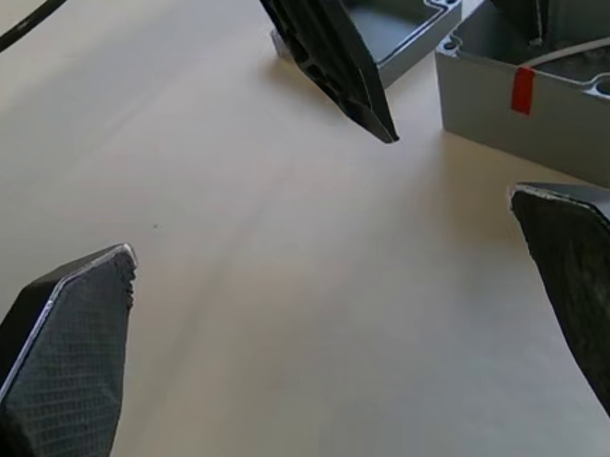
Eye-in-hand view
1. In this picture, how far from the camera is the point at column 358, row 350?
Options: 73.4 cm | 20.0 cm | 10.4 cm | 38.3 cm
20.0 cm
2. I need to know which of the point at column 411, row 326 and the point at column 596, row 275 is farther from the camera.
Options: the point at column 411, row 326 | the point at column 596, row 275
the point at column 411, row 326
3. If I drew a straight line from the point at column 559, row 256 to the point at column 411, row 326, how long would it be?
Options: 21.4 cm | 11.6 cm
11.6 cm
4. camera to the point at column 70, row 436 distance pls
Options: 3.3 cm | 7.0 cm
7.0 cm
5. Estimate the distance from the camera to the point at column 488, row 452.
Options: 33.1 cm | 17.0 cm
17.0 cm
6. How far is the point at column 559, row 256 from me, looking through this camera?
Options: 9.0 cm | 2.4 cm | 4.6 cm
9.0 cm
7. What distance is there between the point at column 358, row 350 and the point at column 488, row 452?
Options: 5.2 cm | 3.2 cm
5.2 cm
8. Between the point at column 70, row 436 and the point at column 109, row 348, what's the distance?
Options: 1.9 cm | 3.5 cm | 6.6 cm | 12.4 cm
1.9 cm
